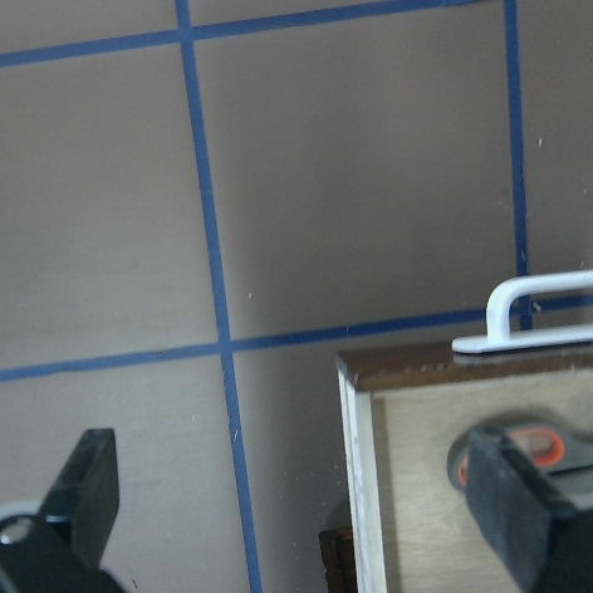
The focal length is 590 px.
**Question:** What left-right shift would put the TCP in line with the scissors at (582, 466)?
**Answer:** right: 18.5 cm

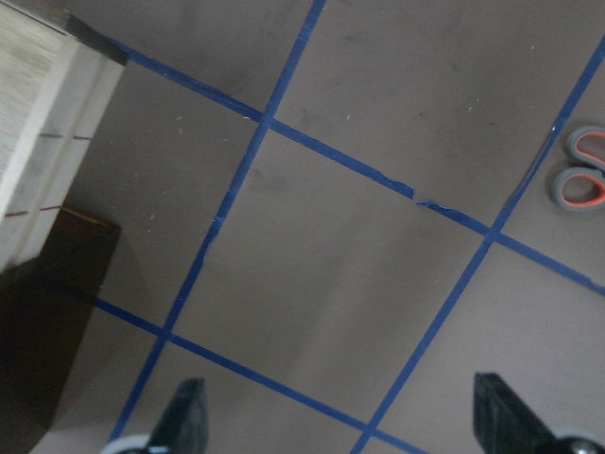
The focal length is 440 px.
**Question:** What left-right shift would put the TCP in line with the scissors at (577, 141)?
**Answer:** right: 22.7 cm

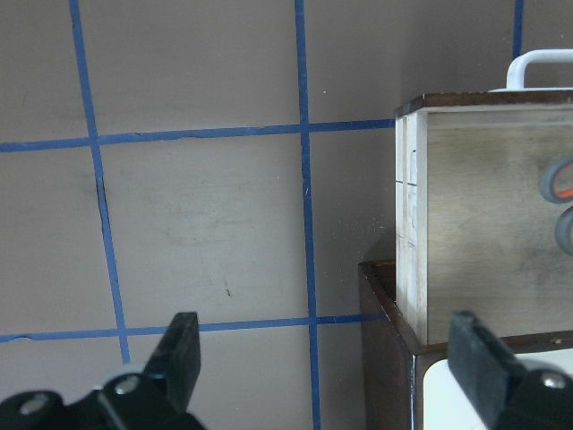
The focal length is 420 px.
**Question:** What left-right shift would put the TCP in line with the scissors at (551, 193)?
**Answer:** right: 21.4 cm

